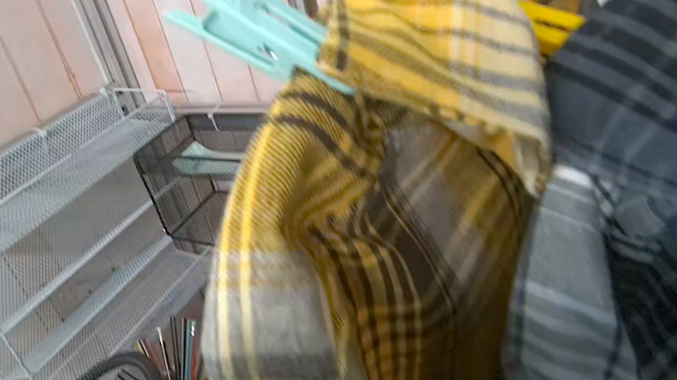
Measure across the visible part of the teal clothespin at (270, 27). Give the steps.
True size ≈ 2.4 cm
Opposite edges: (250, 65), (284, 3)
Size in pixels = sqrt((284 - 250)^2 + (65 - 3)^2) = 71 px
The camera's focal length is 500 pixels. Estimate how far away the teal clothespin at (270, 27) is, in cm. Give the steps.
Depth = focal length * true size / size in pixels = 500 * 2.4 / 71 = 16.9 cm
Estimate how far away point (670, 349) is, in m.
0.192
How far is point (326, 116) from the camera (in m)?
0.149
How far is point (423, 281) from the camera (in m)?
0.186
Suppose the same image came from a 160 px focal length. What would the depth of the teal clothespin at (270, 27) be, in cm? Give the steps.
Depth = focal length * true size / size in pixels = 160 * 2.4 / 71 = 5.4 cm
